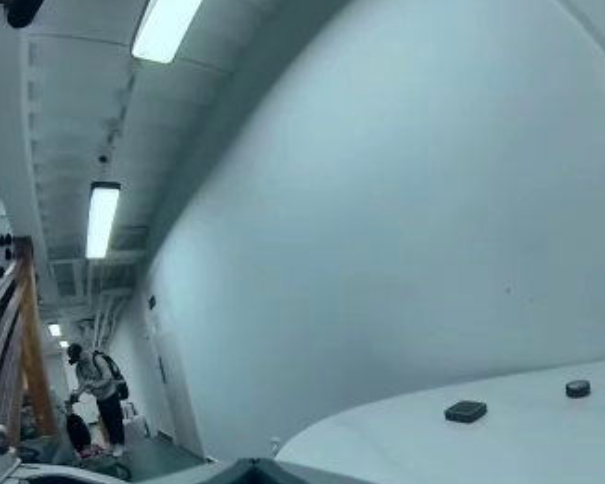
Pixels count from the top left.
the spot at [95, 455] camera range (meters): 1.56
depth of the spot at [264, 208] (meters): 1.46
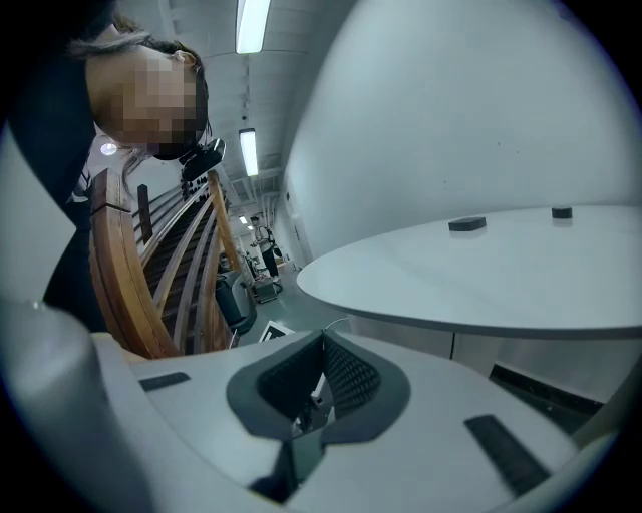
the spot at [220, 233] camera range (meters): 2.15
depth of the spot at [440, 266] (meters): 0.16
